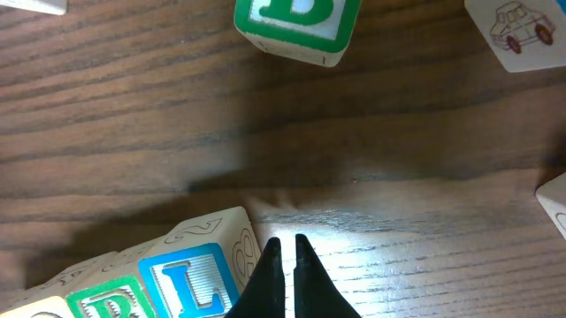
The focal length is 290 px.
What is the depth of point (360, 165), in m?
0.106
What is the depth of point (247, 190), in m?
0.114
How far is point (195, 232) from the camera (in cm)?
10.0
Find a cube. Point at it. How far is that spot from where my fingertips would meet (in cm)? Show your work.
Where the fingertips would meet: pixel (279, 263), depth ≈ 9.5 cm
Cube: pixel (299, 30), depth ≈ 7.2 cm
Forward = object depth - fingertip depth = 7.2 - 9.5 = -2.3 cm
Right of the fingertips ≈ 0.5 cm
Down from the fingertips ≈ -6.7 cm
Distance = √(forward² + right² + down²) = √((-2.3)² + 0.5² + (-6.7)²) = 7.1 cm
